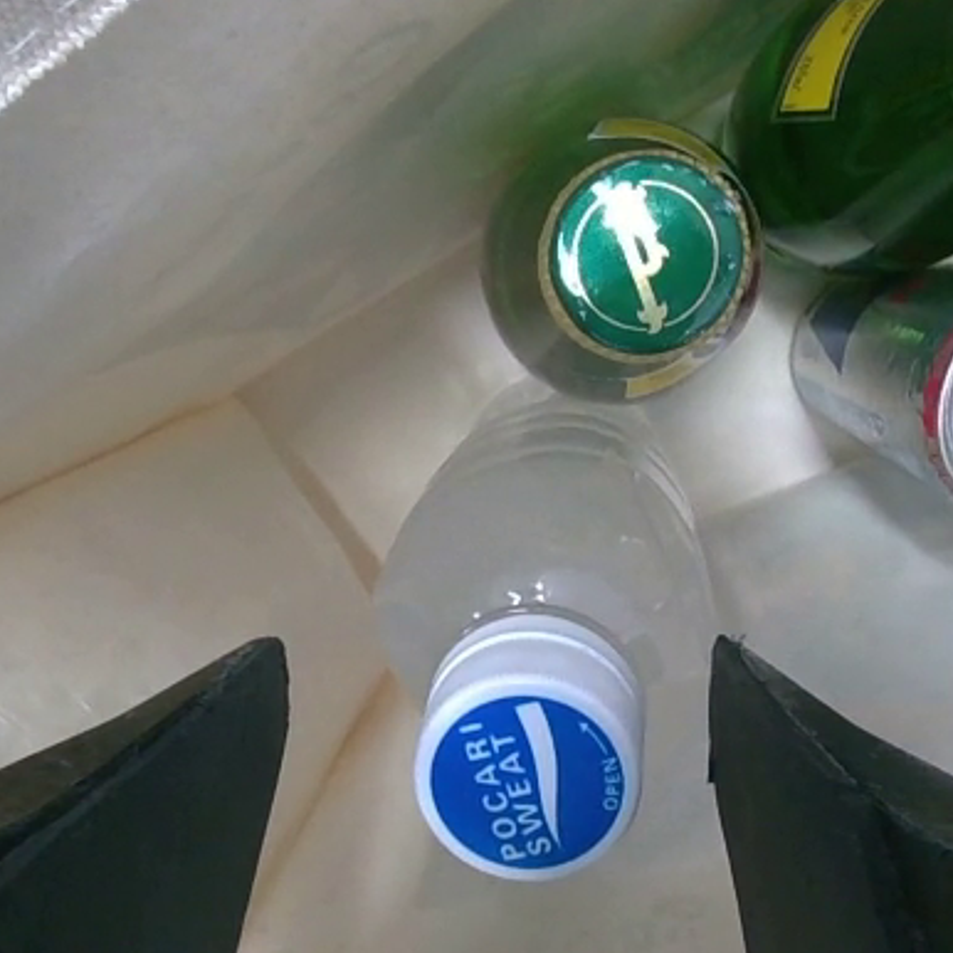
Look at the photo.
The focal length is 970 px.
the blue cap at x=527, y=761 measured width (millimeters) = 28
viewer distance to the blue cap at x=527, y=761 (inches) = 4.8
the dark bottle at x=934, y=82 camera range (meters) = 0.160
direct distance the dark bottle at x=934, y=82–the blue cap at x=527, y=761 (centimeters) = 13.0
